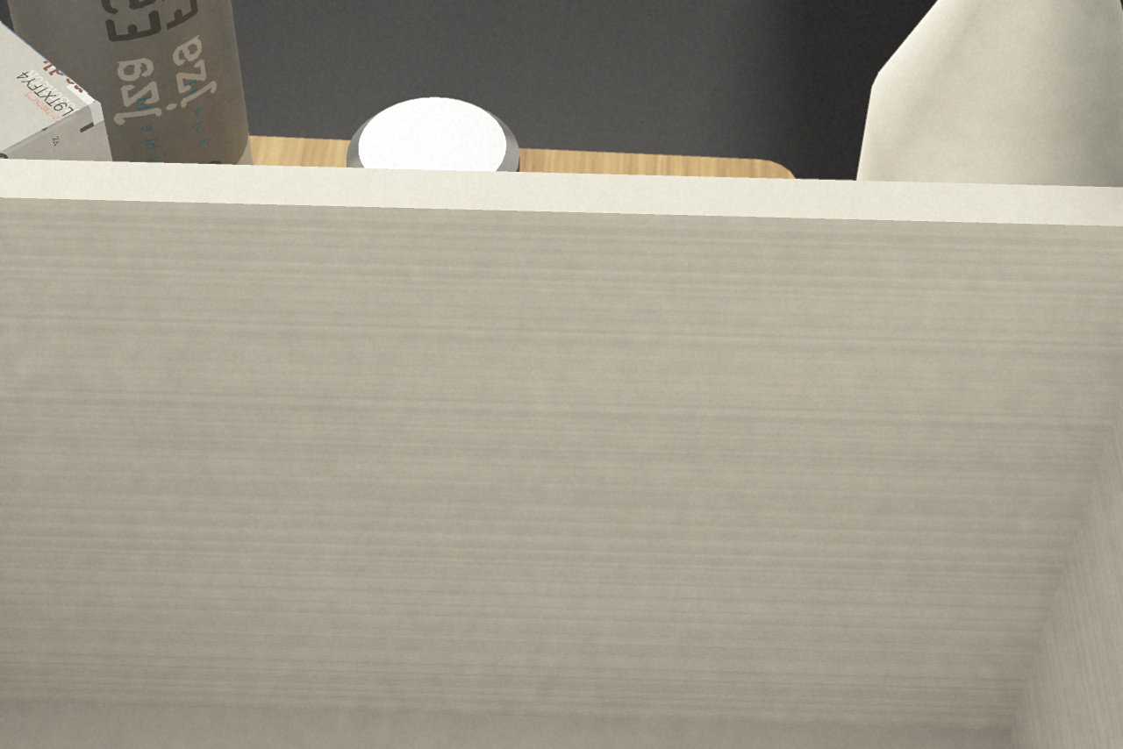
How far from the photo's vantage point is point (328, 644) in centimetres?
59.3

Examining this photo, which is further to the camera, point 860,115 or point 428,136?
point 860,115

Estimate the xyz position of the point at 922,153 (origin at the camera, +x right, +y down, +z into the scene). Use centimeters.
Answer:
(9.4, -5.8, 51.6)

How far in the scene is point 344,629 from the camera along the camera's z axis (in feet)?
1.925

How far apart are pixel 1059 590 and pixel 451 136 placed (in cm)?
22.5

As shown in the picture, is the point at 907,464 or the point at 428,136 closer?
the point at 907,464

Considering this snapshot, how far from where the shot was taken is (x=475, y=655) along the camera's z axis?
0.595 meters

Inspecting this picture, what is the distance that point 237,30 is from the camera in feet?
6.905

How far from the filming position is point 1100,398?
1.648ft

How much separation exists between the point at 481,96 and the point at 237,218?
5.230 ft

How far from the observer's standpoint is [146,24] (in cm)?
66.2

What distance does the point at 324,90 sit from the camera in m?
2.040

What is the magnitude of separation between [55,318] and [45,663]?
15.7 centimetres

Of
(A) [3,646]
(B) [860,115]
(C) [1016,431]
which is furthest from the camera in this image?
(B) [860,115]

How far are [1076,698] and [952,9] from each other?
189mm

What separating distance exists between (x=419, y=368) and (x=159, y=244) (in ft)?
0.241

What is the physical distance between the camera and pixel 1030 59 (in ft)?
1.621

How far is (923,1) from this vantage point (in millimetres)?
2153

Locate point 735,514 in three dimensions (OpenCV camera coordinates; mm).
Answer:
(48, 38, 541)

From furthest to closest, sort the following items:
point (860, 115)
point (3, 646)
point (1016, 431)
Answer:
1. point (860, 115)
2. point (3, 646)
3. point (1016, 431)

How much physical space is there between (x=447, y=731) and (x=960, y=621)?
6.36 inches

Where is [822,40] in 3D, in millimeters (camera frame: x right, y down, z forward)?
(278, -356, 2105)

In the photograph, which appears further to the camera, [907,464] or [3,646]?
[3,646]
